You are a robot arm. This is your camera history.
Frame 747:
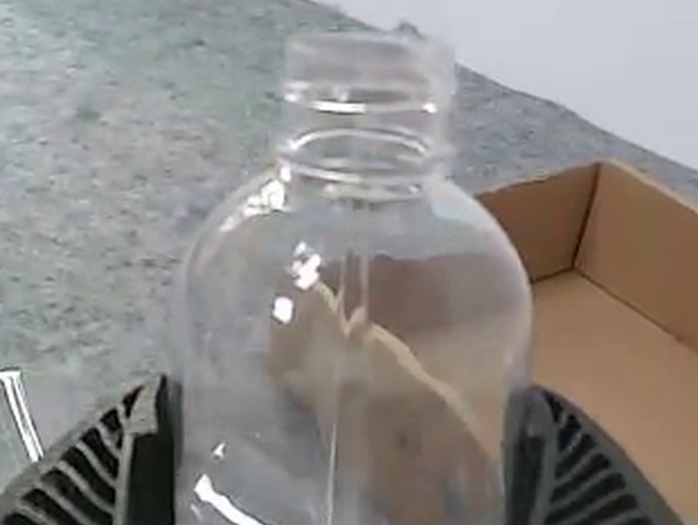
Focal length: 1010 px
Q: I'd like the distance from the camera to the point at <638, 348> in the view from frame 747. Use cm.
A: Measured from the camera, the point at <638, 348> in the view from frame 747 is 39.1 cm away.
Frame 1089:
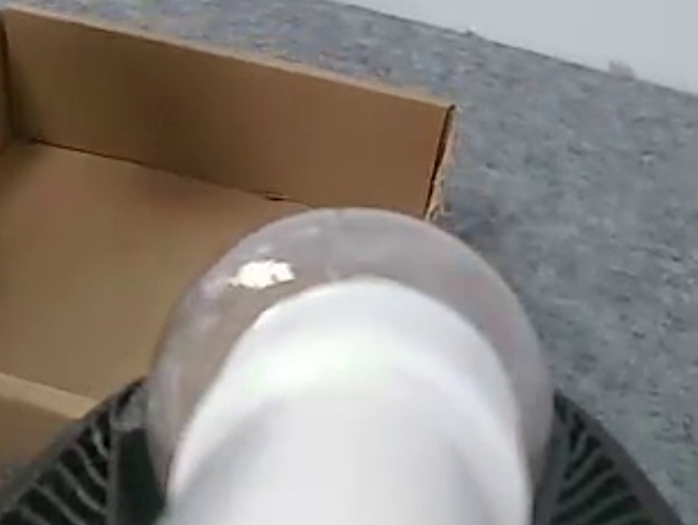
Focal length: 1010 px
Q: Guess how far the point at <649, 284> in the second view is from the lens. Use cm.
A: From where the picture was taken, the point at <649, 284> in the second view is about 33.3 cm away.
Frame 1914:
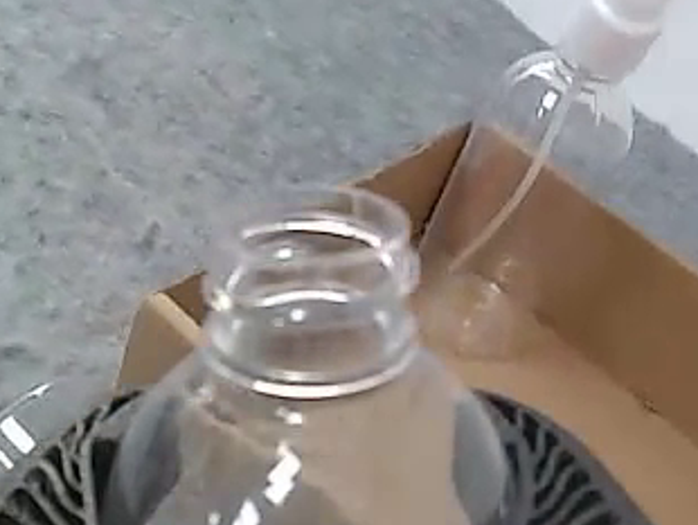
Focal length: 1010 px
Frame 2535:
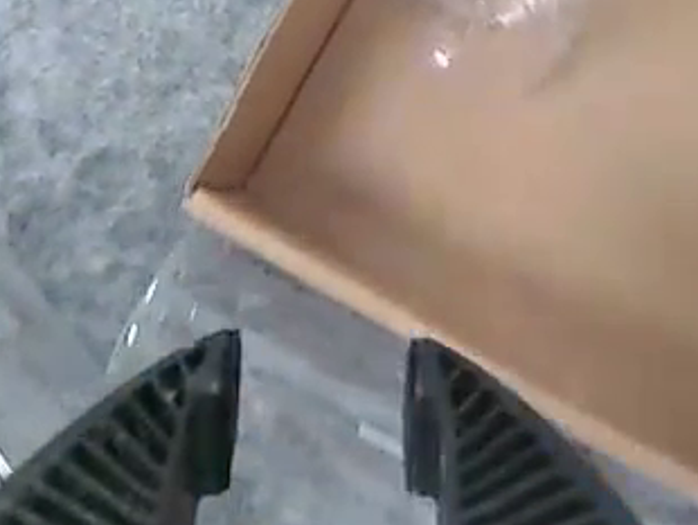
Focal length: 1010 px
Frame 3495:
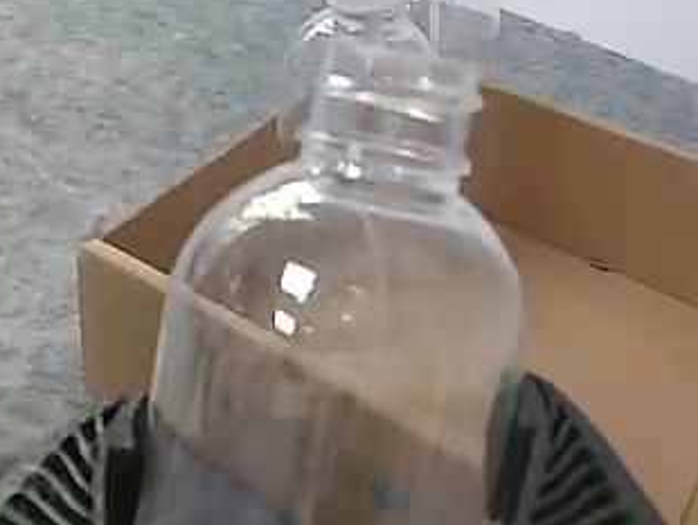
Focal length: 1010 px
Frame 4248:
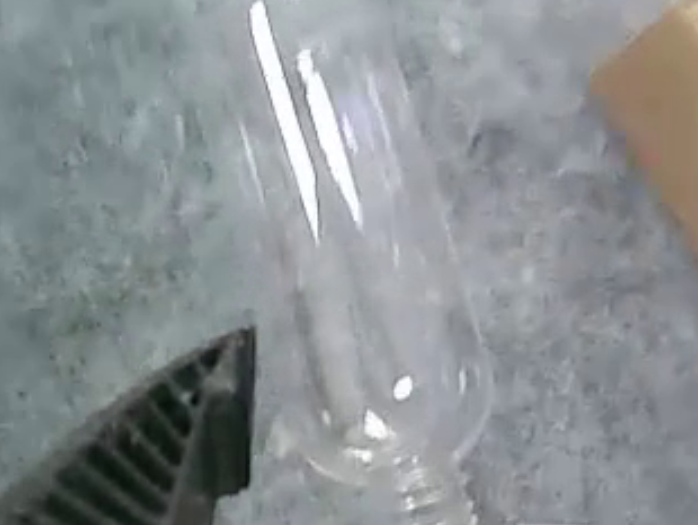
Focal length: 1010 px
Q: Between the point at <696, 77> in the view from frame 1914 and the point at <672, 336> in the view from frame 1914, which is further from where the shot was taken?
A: Of the point at <672, 336> in the view from frame 1914 and the point at <696, 77> in the view from frame 1914, the more remote from the camera is the point at <696, 77> in the view from frame 1914.
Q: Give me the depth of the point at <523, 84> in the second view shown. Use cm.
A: In camera coordinates, the point at <523, 84> in the second view shown has a depth of 43.0 cm.
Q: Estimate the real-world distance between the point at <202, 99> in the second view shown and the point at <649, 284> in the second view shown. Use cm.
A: The distance from the point at <202, 99> in the second view shown to the point at <649, 284> in the second view shown is 16.6 cm.
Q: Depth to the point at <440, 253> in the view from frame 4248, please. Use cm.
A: The camera is separated from the point at <440, 253> in the view from frame 4248 by 23.6 cm.
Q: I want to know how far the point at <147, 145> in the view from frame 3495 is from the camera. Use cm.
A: The distance between the lens and the point at <147, 145> in the view from frame 3495 is 38.6 cm.
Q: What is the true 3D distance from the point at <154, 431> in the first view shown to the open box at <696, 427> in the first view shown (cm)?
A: The straight-line distance between the point at <154, 431> in the first view shown and the open box at <696, 427> in the first view shown is 27.7 cm.
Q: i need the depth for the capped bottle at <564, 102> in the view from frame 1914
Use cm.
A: From where the picture was taken, the capped bottle at <564, 102> in the view from frame 1914 is about 28.4 cm away.
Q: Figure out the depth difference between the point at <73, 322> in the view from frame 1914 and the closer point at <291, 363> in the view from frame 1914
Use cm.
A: Taking the point at <291, 363> in the view from frame 1914 as the reference, the point at <73, 322> in the view from frame 1914 is farther away by 18.8 cm.
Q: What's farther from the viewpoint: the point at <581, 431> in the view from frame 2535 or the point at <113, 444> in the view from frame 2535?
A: Between the point at <581, 431> in the view from frame 2535 and the point at <113, 444> in the view from frame 2535, the one lying at greater depth is the point at <581, 431> in the view from frame 2535.
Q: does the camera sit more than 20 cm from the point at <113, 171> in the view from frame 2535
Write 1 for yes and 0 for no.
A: 1
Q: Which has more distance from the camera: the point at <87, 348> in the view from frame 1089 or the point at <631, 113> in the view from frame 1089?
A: Between the point at <631, 113> in the view from frame 1089 and the point at <87, 348> in the view from frame 1089, the object deeper in the scene is the point at <631, 113> in the view from frame 1089.
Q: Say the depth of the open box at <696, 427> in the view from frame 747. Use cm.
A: From the lens, the open box at <696, 427> in the view from frame 747 is about 35.8 cm away.
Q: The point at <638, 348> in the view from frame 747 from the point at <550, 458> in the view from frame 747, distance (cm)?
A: Going straight from the point at <638, 348> in the view from frame 747 to the point at <550, 458> in the view from frame 747 covers 28.7 cm.
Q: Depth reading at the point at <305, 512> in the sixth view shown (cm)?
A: The distance from the camera to the point at <305, 512> in the sixth view shown is 22.2 cm.
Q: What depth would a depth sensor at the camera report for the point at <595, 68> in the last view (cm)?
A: The range from the camera to the point at <595, 68> in the last view is 25.0 cm.
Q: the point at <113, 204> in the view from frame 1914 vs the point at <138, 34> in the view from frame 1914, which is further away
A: Ranking the point at <113, 204> in the view from frame 1914 and the point at <138, 34> in the view from frame 1914 by depth, the farther comes out as the point at <138, 34> in the view from frame 1914.
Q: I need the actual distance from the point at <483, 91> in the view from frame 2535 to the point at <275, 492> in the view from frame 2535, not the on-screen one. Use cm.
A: The Euclidean distance from the point at <483, 91> in the view from frame 2535 to the point at <275, 492> in the view from frame 2535 measures 11.8 cm.
